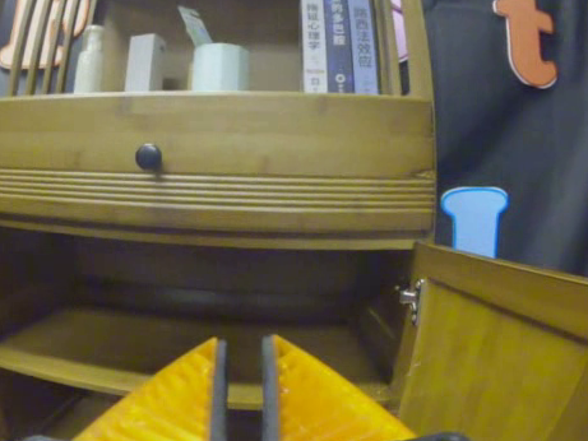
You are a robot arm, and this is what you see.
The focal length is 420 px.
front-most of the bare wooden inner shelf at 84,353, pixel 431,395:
pixel 431,395
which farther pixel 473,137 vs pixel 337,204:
pixel 473,137
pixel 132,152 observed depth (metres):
0.358
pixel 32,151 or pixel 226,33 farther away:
pixel 226,33
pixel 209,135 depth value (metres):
0.364
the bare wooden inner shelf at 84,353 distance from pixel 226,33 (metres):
0.681
